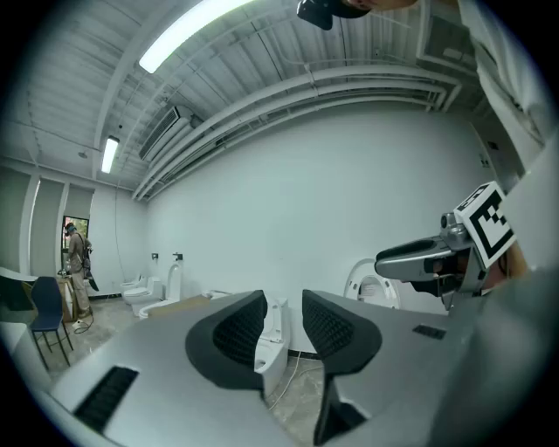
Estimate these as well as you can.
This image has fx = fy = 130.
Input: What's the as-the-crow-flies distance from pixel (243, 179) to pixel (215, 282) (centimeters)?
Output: 128.7 cm
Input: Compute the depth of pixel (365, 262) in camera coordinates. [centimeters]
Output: 86.7 cm
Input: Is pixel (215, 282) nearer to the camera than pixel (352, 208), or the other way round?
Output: pixel (352, 208)
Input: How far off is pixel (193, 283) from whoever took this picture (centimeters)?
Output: 157.7 cm
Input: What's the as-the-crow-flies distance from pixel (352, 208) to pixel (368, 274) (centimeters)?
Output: 53.5 cm
